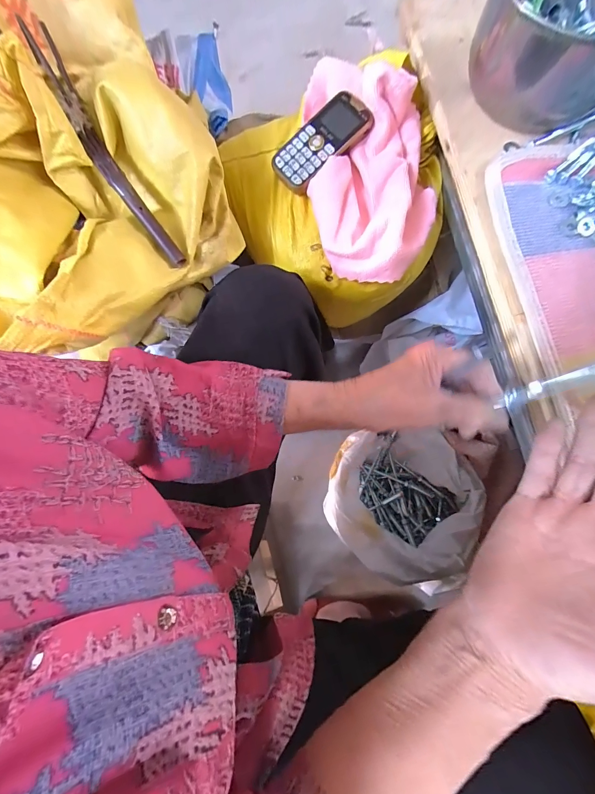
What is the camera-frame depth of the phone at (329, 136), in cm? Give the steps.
Edges: (282, 181), (364, 103)
True size across the line of sight: about 14.2 cm
Size in pixels = sqrt((364 - 282)^2 + (181 - 103)^2) = 113 px
Focal length: about 320 px
Depth = focal length * true size / size in pixels = 320 * 14.2 / 113 = 40.2 cm
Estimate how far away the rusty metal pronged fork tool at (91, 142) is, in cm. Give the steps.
Edges: (18, 15), (169, 264)
True size across the line of sight: about 32.7 cm
Size in pixels = sqrt((169 - 18)^2 + (264 - 15)^2) = 291 px
Depth = focal length * true size / size in pixels = 320 * 32.7 / 291 = 36.0 cm
